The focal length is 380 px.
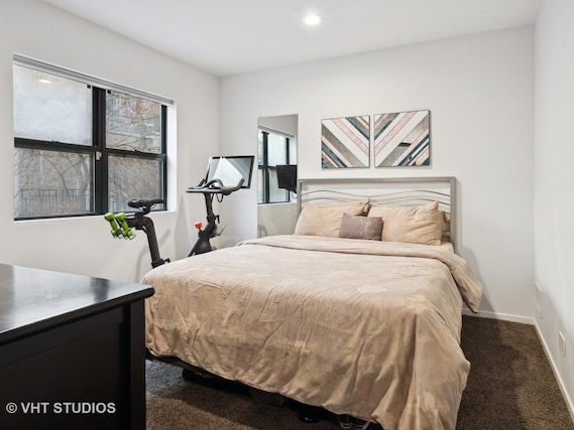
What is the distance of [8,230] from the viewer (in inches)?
106

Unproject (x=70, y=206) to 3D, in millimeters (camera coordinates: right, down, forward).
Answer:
(-1851, -69, 3251)

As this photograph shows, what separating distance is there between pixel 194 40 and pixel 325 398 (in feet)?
10.9

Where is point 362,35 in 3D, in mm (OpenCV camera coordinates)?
(697, -1652, 3450)

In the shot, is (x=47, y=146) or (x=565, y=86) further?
(x=47, y=146)

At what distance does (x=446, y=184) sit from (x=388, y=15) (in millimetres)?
1574

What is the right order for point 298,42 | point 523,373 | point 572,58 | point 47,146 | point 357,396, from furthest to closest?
point 298,42, point 47,146, point 523,373, point 572,58, point 357,396

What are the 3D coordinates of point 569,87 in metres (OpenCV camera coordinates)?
(1.48, -0.67, 1.95)

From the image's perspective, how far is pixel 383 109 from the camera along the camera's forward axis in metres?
3.78

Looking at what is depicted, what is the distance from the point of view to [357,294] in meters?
1.71

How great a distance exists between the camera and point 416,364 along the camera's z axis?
1.46 m

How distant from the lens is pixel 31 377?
2.32ft

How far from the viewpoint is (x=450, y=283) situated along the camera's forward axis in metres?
2.20

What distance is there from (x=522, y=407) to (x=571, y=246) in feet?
2.88

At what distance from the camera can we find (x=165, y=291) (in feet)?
7.04

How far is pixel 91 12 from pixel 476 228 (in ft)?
12.3

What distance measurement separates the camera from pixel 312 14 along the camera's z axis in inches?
121

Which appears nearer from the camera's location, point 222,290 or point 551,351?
point 222,290

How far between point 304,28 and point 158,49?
1537 mm

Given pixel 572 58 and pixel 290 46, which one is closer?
pixel 572 58

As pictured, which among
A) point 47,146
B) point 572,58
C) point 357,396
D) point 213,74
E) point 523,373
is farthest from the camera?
point 213,74

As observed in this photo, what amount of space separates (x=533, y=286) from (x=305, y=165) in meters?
2.46

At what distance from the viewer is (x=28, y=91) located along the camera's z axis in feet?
9.77
